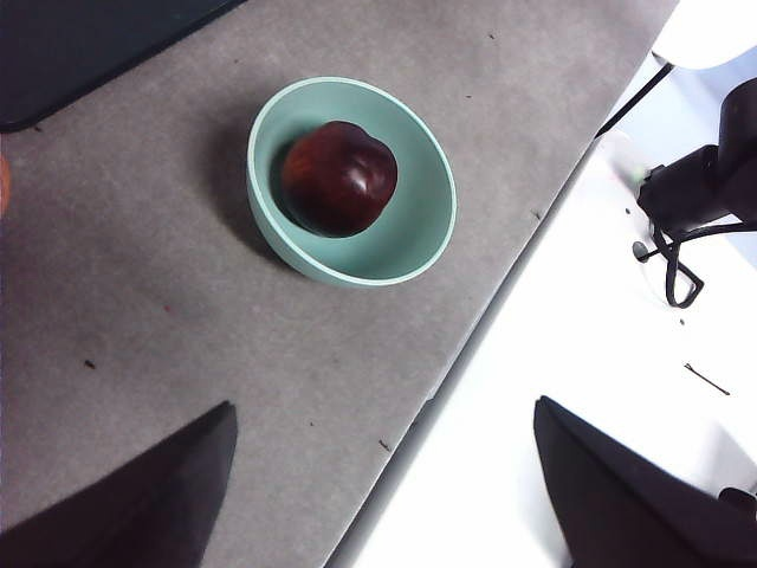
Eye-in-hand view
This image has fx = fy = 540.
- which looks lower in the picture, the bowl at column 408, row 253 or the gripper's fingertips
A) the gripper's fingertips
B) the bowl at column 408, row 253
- A)
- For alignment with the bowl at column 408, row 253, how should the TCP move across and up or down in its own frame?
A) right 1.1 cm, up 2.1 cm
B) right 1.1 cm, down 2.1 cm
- B)
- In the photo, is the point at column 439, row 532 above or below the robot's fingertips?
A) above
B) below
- B)
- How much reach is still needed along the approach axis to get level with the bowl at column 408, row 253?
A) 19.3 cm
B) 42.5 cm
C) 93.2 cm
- A)
